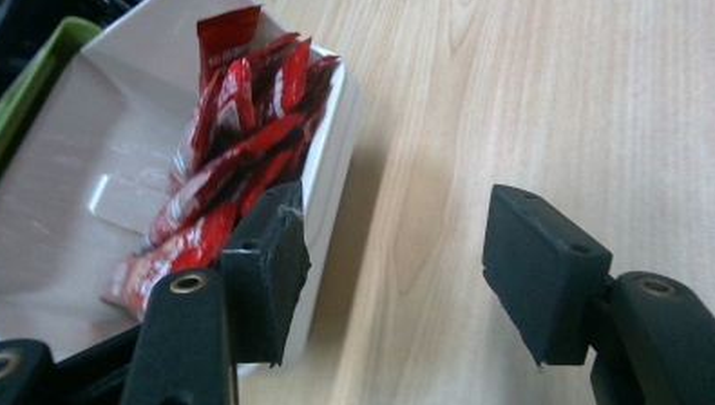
measured distance the tray at (76, 176) to the packets at (239, 140): 13 cm
less depth (point (286, 217) vs the tray at (76, 176)): point (286, 217)
the packets at (239, 140)/point (538, 221) closer to camera: point (538, 221)
